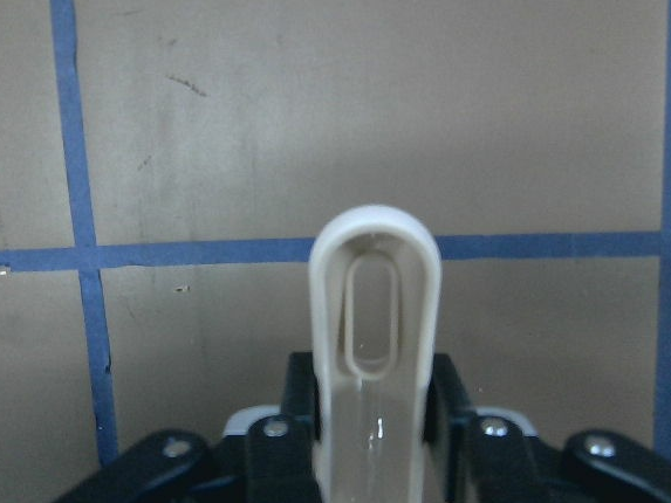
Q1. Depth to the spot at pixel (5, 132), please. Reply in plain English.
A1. I'd say 0.233m.

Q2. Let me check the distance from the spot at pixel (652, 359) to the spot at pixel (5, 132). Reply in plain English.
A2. It comes to 0.281m.

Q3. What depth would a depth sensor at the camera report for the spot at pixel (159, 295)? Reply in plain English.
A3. Close to 0.228m.

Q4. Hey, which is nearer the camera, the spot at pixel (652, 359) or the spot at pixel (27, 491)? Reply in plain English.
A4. the spot at pixel (652, 359)

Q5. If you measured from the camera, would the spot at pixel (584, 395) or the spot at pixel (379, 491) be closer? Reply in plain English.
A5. Looks like the spot at pixel (379, 491).

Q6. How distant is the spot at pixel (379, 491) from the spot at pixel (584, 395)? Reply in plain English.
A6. I get 0.104m.

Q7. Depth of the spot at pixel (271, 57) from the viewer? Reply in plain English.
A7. Somewhere near 0.217m.

